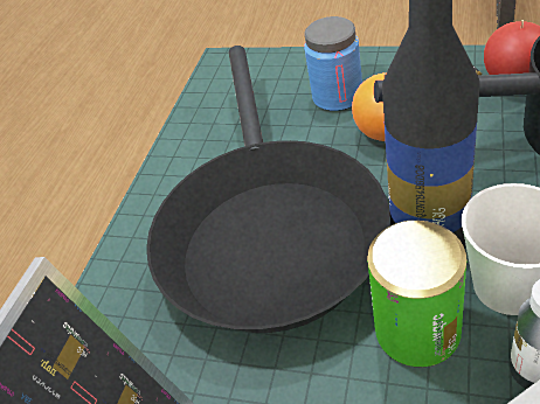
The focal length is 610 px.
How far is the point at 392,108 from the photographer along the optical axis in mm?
475

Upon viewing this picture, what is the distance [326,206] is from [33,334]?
0.349 m

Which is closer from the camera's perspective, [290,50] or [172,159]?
[172,159]

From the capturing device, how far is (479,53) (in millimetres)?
803

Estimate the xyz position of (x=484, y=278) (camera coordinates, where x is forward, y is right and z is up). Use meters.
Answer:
(0.509, 0.179, -0.064)

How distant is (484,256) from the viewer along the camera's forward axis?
1.573ft

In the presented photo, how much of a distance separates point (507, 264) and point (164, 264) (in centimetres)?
32.0

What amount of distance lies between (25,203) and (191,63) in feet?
2.579

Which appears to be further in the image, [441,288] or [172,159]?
[172,159]

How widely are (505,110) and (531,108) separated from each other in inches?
2.93

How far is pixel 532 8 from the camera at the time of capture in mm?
2132

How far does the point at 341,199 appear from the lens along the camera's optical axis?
2.162 ft

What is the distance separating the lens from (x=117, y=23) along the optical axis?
258.4 cm

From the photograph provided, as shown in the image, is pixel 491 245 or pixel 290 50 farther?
pixel 290 50

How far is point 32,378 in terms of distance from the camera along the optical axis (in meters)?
0.384

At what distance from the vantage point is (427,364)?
0.511 metres

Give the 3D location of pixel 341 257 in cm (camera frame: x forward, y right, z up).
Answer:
(60.7, 7.1, -5.5)
